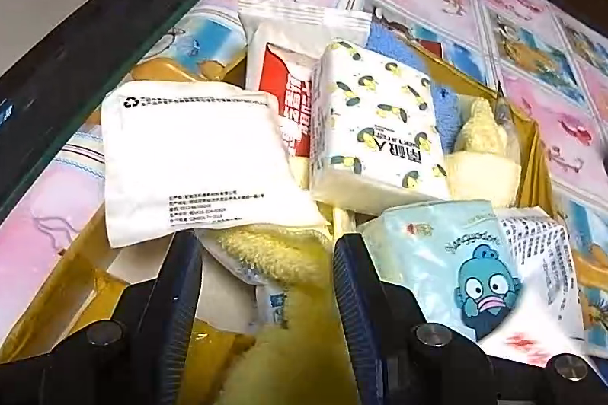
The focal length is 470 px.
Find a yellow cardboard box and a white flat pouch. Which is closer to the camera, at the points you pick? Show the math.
Yellow cardboard box: at (535, 164), depth ≈ 25.0 cm
White flat pouch: at (196, 160), depth ≈ 16.1 cm
Comparison: 16.1 < 25.0
Closer to the camera: white flat pouch
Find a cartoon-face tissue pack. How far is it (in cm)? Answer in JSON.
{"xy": [470, 270], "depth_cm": 13.7}
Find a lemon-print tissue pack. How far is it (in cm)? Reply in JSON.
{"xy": [379, 125], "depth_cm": 17.6}
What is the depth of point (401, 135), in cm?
17.7
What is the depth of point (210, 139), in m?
0.17
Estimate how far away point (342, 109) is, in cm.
17.6
